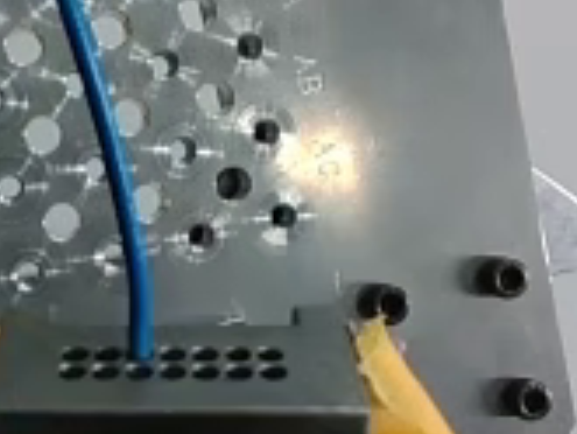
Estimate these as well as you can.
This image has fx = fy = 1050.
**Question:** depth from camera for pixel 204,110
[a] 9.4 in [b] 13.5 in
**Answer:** [a]

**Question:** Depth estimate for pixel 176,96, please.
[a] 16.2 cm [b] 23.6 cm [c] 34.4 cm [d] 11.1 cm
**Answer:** [b]

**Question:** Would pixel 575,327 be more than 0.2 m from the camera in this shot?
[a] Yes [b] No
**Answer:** [a]

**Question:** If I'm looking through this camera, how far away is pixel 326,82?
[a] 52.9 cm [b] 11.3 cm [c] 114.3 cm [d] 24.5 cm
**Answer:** [d]

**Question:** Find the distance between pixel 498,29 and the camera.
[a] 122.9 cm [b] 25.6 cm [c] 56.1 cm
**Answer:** [b]

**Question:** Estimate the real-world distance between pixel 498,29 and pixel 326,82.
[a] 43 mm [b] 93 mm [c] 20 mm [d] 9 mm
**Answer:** [a]

